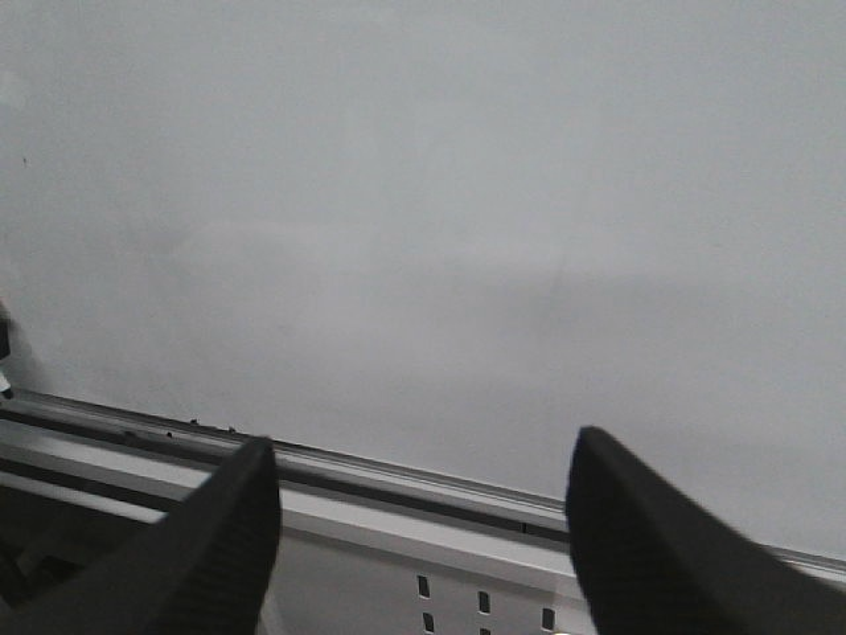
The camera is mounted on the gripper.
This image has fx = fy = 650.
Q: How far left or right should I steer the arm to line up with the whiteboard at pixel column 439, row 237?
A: 6 mm to the right.
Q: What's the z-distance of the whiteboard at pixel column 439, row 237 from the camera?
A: Roughly 262 mm.
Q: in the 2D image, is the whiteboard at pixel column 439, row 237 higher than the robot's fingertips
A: Yes.
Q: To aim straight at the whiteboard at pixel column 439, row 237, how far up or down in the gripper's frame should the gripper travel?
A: 4 mm up.
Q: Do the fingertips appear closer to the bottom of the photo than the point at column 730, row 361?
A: Yes.
